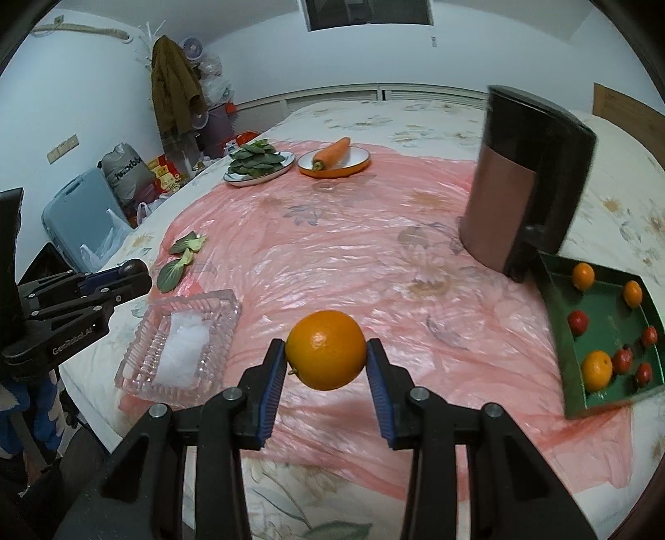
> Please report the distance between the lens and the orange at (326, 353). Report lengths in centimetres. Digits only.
10.2
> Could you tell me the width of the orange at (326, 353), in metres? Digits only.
0.035
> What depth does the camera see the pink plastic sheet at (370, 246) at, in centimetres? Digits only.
34.0
